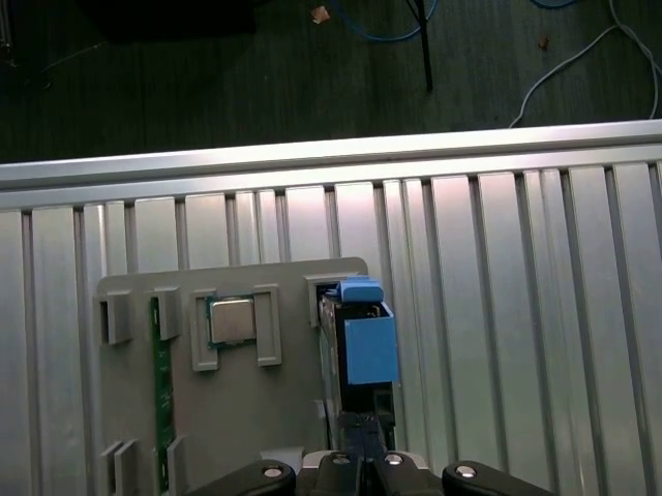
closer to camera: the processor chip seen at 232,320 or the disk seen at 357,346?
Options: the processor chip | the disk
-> the disk
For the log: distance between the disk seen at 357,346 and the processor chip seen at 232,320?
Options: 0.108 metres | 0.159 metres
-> 0.159 metres
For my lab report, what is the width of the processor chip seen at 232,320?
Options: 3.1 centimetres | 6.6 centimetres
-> 3.1 centimetres
